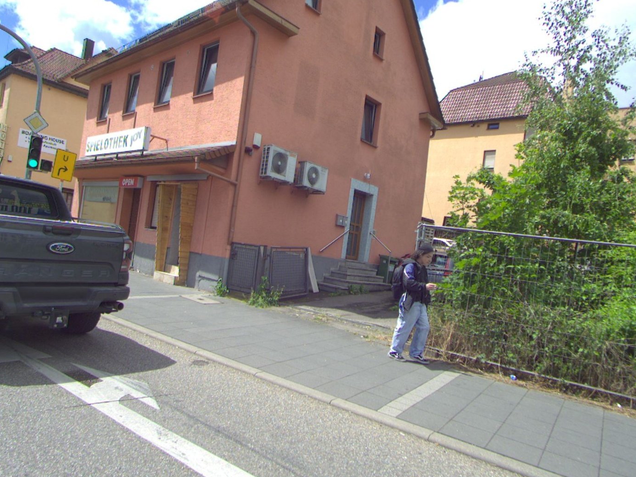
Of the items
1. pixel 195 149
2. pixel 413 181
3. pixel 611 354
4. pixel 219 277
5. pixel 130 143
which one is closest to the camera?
pixel 611 354

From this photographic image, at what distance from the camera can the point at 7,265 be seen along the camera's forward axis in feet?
12.3

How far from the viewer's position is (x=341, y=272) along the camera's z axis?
524 inches

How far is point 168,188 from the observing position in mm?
12032

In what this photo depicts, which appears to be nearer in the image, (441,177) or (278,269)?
(278,269)

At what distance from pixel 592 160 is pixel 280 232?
22.8 feet

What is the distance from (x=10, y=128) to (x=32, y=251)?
86.4 feet

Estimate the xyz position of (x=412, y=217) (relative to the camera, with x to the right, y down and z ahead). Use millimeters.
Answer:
(3390, -739, 16526)

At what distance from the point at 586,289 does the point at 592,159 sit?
7.12ft

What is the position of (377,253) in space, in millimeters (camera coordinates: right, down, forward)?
(1945, 481, 15050)

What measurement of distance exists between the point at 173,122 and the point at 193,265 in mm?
4162

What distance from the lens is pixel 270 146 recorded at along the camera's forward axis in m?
10.9

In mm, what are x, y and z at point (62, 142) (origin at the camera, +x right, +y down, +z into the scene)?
(-15406, -5542, 26942)

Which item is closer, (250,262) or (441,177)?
(250,262)

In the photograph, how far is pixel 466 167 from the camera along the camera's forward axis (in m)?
33.6

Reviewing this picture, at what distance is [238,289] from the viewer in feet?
35.5

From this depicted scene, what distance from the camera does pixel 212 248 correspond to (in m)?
10.8

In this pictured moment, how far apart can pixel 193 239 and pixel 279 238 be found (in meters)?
2.18

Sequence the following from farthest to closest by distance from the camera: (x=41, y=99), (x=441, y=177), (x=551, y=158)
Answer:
(x=441, y=177), (x=41, y=99), (x=551, y=158)

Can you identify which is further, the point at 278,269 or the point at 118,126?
the point at 118,126

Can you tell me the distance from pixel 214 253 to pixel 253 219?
1.24 meters

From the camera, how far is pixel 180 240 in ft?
40.0

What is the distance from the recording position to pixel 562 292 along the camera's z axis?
7.57 meters
